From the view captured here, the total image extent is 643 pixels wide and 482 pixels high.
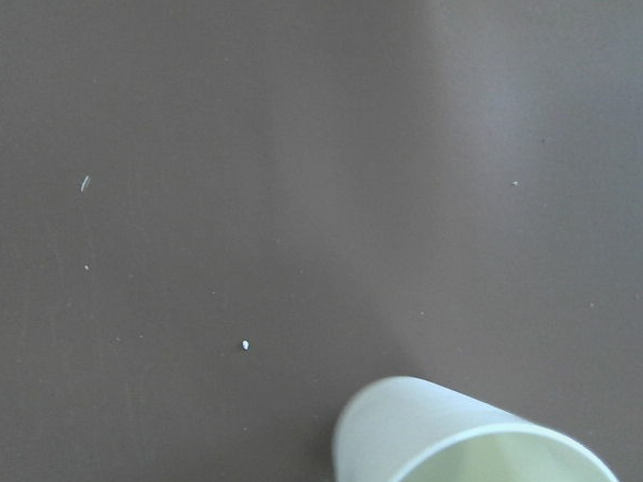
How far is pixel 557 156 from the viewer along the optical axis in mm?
235

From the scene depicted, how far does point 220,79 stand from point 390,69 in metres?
0.078

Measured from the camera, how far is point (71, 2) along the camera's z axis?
0.233m

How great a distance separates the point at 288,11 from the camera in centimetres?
23.7

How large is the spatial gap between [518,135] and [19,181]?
22.7 cm

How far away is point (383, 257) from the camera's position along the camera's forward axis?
228 millimetres

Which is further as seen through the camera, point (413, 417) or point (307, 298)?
point (307, 298)

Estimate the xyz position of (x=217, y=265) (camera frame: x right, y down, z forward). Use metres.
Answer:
(-0.046, 0.011, 0.224)

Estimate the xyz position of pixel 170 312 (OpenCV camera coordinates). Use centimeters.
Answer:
(-6.6, 3.1, 22.2)

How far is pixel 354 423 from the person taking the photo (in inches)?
8.23

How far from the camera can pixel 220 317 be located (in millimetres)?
222

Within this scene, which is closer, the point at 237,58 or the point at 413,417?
the point at 413,417

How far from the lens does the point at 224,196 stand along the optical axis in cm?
22.8

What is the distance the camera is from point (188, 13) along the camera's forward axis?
235mm

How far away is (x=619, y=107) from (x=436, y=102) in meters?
0.086

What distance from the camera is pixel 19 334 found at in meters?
0.218

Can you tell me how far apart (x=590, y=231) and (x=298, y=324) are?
0.138 meters

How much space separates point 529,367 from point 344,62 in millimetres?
160

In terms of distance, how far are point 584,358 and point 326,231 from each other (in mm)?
127

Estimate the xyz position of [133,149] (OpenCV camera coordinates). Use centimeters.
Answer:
(-8.5, -4.1, 22.8)

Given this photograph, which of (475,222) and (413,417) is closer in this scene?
(413,417)
